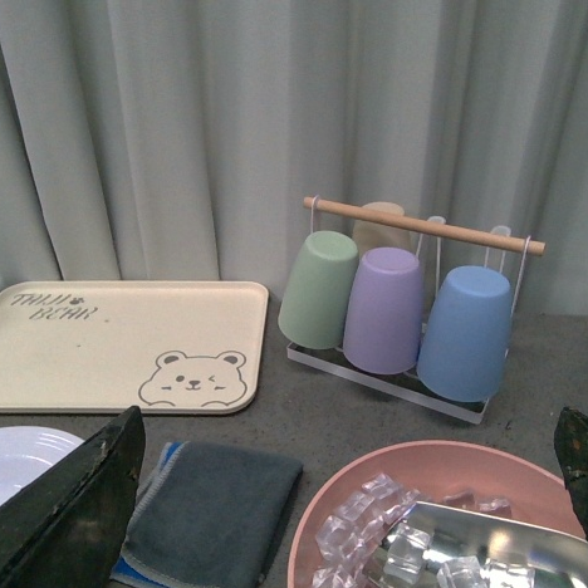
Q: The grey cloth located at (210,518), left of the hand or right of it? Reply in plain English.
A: To center on the grey cloth located at (210,518), the arm must translate left.
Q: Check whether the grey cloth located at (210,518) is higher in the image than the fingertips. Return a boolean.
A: False.
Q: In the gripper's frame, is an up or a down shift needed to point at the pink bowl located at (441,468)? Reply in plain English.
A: To aim directly at the pink bowl located at (441,468), the end effector must shift, in its own frame, down.
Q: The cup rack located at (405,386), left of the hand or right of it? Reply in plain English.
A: To center on the cup rack located at (405,386), the arm must translate right.
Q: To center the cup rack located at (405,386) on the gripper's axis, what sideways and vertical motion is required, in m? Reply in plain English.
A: To center the cup rack located at (405,386) on the tool axis, the gripper moves 0.103 metres right and 0.266 metres down.
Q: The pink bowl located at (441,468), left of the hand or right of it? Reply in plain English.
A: To center on the pink bowl located at (441,468), the arm must translate right.
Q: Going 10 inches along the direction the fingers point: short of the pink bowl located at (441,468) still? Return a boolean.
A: False
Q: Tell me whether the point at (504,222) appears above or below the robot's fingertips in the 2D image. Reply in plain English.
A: The point at (504,222) appears above the robot's fingertips in the 2D image.
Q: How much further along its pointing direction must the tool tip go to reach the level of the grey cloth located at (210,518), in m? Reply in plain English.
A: The fingertips would come level with the grey cloth located at (210,518) after a forward move of 0.177 metres.
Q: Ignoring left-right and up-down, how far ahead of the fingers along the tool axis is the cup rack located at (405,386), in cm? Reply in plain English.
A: The gripper's remaining advance to be level with the cup rack located at (405,386) is 33.9 centimetres.
